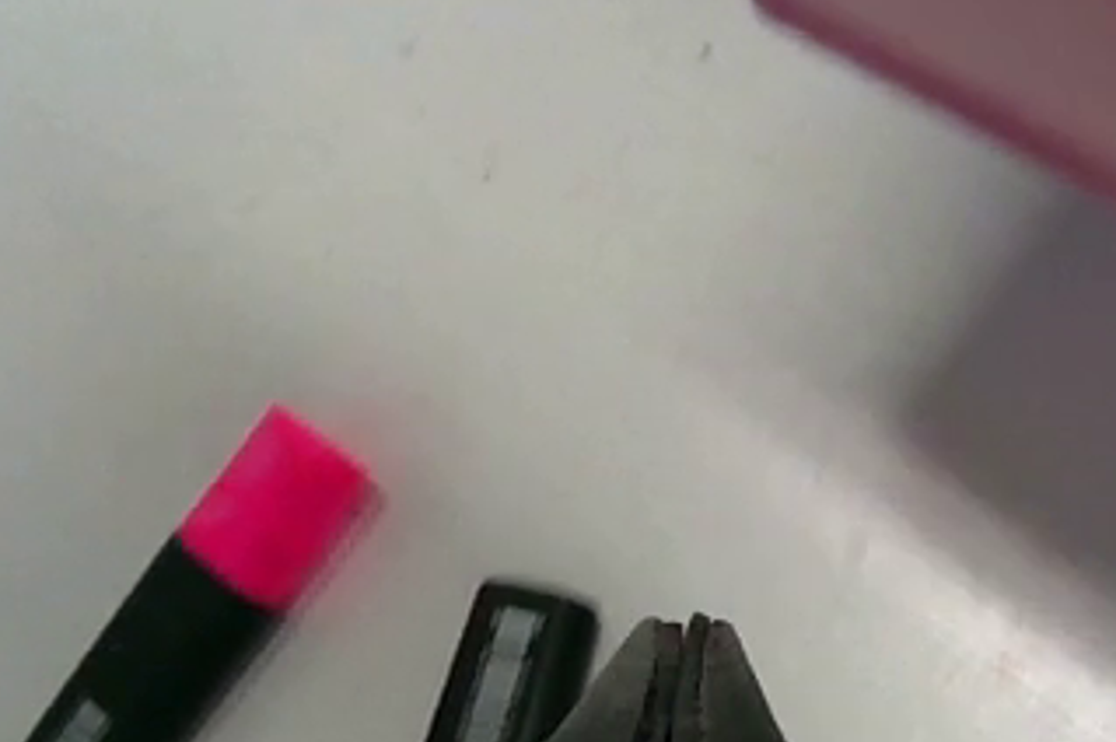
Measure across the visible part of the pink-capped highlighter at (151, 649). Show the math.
Physical size ≈ 2.6 cm
Opposite edges: (112, 620), (218, 700)
Size in the image = √((218 − 112)² + (700 − 620)²) = 133 px
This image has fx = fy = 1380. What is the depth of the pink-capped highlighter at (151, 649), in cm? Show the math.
Distance = focal length × physical size / size in the image = 1380 × 2.6 / 133 = 27.0 cm
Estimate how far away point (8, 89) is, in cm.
33.4
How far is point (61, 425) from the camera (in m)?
0.300
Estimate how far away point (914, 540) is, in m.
0.248
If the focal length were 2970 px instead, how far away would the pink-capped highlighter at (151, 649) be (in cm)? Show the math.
Distance = focal length × physical size / size in the image = 2970 × 2.6 / 133 = 58.1 cm
